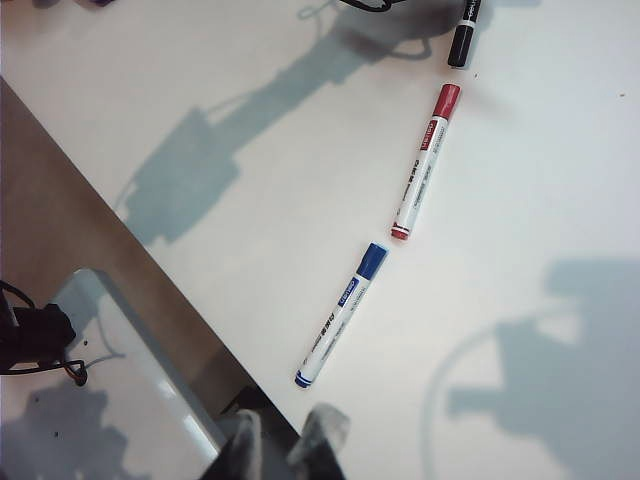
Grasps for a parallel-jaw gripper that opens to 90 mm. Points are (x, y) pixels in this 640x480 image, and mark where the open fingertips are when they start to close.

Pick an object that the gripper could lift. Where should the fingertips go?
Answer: [[406, 159], [445, 169]]

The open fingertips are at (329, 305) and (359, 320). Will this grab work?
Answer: Yes

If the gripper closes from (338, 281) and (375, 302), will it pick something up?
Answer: Yes

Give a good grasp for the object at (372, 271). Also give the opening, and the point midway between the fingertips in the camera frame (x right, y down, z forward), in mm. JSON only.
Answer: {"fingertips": [[326, 305], [358, 327]], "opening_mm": 36, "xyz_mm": [15, 71, 416]}

